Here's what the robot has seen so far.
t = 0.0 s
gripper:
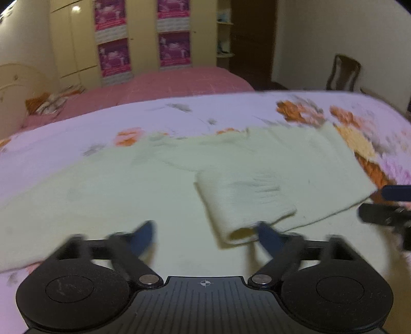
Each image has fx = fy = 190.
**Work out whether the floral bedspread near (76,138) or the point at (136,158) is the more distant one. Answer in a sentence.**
Of the two, the floral bedspread near (76,138) and the point at (136,158), the farther is the floral bedspread near (76,138).

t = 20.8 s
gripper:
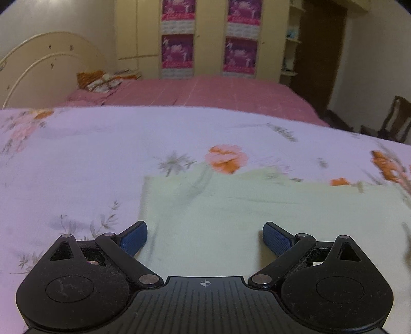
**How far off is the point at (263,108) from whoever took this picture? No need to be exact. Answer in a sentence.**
In camera coordinates, the point at (263,108) has a depth of 106 centimeters.

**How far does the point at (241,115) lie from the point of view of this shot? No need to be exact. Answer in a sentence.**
Along the camera's viewing axis, the point at (241,115) is 33 centimeters out.

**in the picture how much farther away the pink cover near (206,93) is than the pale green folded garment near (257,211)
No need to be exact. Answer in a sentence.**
The pink cover near (206,93) sits deeper in the scene than the pale green folded garment near (257,211), by 103 centimeters.

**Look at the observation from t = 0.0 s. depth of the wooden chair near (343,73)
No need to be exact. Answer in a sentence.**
In camera coordinates, the wooden chair near (343,73) has a depth of 155 centimeters.

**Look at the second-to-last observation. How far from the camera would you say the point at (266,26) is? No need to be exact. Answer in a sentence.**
From the lens, the point at (266,26) is about 224 centimeters away.

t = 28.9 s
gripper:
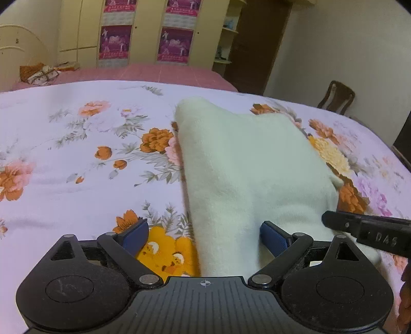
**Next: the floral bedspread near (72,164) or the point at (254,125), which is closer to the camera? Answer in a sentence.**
Of the floral bedspread near (72,164) and the point at (254,125), the camera is closer to the floral bedspread near (72,164).

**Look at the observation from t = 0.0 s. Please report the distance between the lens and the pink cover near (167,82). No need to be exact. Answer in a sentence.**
The estimated depth of the pink cover near (167,82) from the camera is 128 centimeters.

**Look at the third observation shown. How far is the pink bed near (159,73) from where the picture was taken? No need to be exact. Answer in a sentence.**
The range from the camera to the pink bed near (159,73) is 135 centimeters.

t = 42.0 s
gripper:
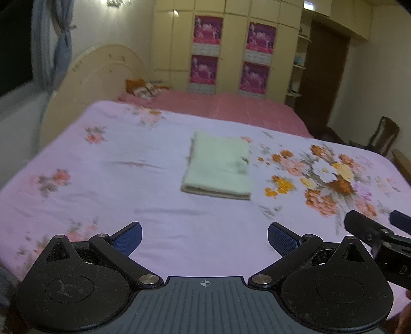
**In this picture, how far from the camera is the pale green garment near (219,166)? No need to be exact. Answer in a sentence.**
The distance from the camera to the pale green garment near (219,166) is 54 centimeters.

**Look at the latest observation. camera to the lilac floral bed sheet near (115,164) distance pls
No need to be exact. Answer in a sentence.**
The lilac floral bed sheet near (115,164) has a depth from the camera of 54 centimeters.

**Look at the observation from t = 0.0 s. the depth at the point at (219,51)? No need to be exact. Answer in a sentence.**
The distance between the camera and the point at (219,51) comes out to 231 centimeters.

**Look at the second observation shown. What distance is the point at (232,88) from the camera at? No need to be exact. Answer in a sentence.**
The distance between the camera and the point at (232,88) comes out to 132 centimeters.

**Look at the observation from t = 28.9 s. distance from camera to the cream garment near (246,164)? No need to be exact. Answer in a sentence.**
The distance between the lens and the cream garment near (246,164) is 17 centimeters.

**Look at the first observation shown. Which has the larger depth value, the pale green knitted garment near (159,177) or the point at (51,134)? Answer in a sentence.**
Of the pale green knitted garment near (159,177) and the point at (51,134), the one farther from the camera is the point at (51,134).

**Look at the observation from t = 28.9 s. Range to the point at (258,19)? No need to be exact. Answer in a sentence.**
Measured from the camera, the point at (258,19) is 209 centimeters away.

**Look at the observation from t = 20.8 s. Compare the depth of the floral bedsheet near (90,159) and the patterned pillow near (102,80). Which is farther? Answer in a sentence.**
Of the pair the floral bedsheet near (90,159) and the patterned pillow near (102,80), the one farther out is the patterned pillow.

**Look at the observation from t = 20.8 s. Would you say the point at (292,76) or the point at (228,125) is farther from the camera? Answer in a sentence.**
Looking at the point at (292,76) and the point at (228,125), the one further back is the point at (292,76).

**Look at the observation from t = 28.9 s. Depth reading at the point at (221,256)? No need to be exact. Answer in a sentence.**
The distance from the camera to the point at (221,256) is 12 centimeters.

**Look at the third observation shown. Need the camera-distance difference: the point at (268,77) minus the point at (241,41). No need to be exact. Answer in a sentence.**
Seen from the camera, the point at (268,77) lies further off than the point at (241,41) by about 52 centimeters.

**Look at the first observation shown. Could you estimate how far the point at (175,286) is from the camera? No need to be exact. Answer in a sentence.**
Measured from the camera, the point at (175,286) is 6 centimeters away.

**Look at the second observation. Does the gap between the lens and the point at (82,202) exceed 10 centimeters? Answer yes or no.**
Yes.

